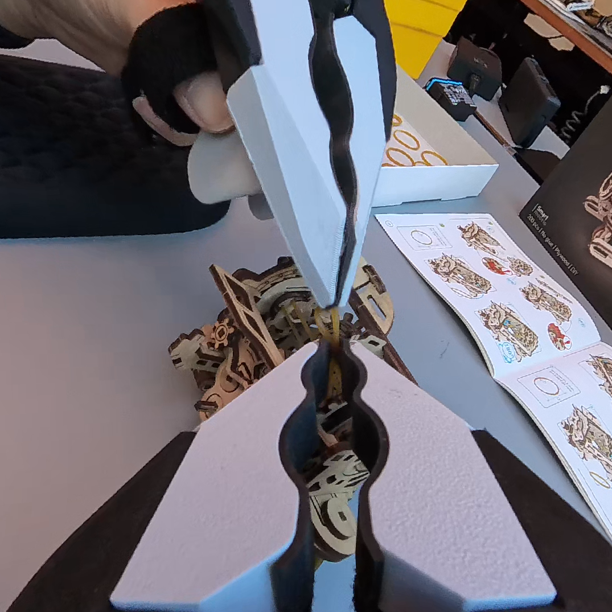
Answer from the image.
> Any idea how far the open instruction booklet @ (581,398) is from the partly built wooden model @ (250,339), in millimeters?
Roughly 245 mm.
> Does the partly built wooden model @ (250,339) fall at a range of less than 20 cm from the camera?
yes
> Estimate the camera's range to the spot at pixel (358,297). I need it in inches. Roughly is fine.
I'd estimate 7 in.
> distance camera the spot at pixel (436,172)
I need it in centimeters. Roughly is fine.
About 38 cm.
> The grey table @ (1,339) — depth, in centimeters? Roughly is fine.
19 cm from the camera.
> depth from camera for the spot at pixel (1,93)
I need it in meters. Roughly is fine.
Roughly 0.27 m.
